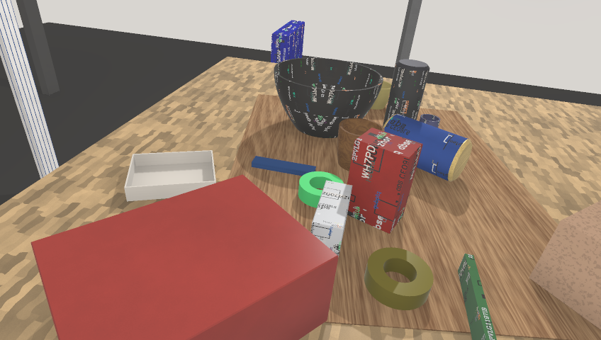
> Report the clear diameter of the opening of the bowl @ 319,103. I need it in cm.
18 cm
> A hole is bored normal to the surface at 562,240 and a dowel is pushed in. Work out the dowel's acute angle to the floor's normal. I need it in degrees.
90°
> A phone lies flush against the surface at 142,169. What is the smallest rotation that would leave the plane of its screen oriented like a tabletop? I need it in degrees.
0°
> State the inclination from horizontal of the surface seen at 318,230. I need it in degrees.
90°
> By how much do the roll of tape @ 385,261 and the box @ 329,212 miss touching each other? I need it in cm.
3 cm
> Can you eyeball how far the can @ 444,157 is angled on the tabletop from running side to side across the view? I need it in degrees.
42°
